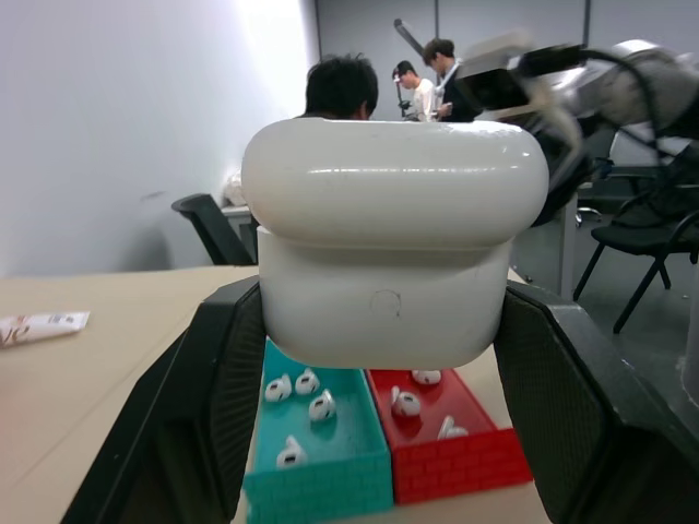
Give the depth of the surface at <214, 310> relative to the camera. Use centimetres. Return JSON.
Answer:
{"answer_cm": 7.8}
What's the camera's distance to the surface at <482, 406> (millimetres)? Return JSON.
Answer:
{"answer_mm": 320}
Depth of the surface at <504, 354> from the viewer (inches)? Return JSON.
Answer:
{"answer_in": 3.6}
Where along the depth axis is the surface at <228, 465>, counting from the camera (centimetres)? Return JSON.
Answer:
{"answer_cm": 6.8}
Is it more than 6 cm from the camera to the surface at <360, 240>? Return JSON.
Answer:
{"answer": true}
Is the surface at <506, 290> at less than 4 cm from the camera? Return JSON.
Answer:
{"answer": false}
